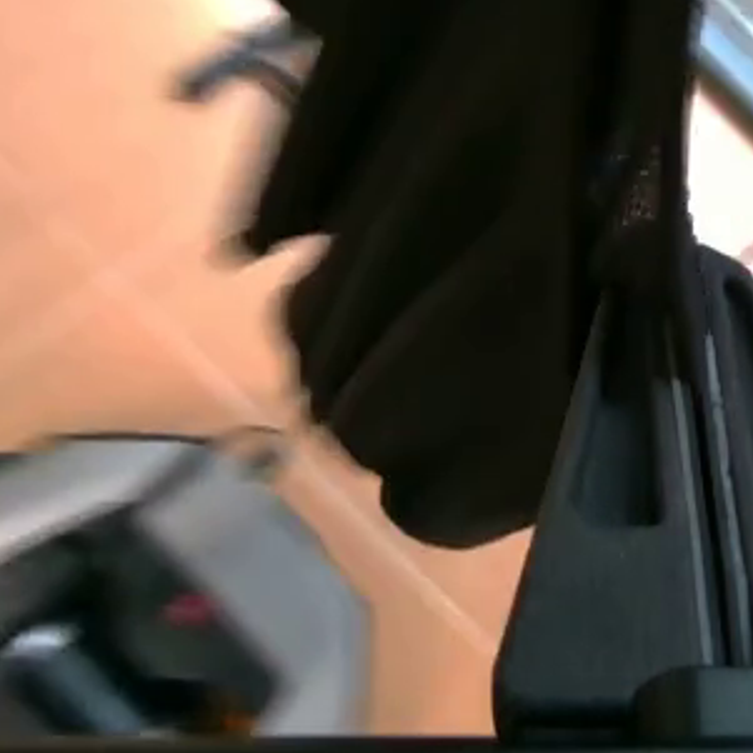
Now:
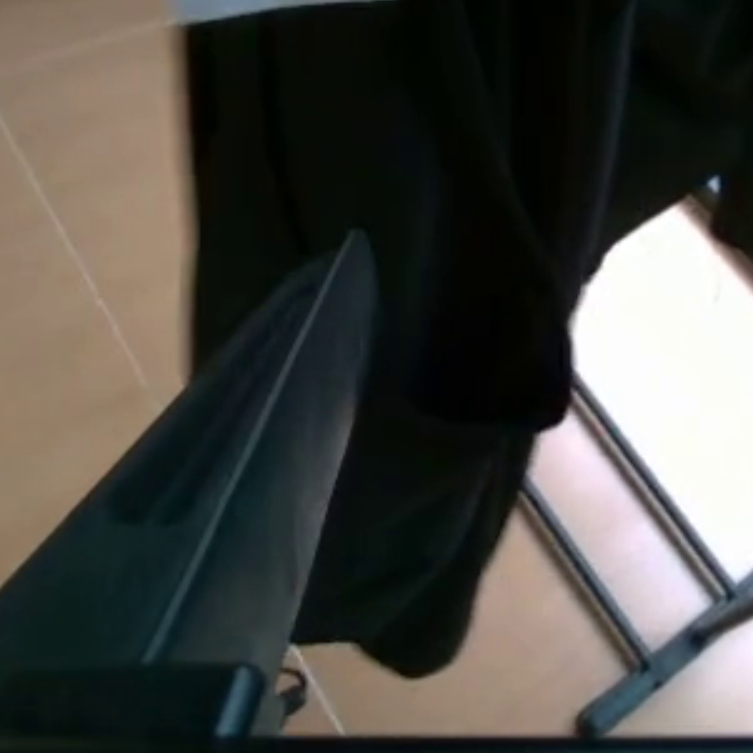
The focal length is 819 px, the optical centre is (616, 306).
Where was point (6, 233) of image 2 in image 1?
out of view
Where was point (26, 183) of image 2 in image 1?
out of view
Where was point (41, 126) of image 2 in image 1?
out of view
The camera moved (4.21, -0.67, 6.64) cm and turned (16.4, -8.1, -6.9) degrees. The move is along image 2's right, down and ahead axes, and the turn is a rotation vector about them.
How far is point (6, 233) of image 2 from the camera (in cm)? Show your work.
Same point in image 1: out of view, so can't triangulate
Depth by eye ≈ 122.4 cm
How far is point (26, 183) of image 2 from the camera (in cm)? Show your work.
Same point in image 1: out of view, so can't triangulate
Depth by eye ≈ 127.0 cm
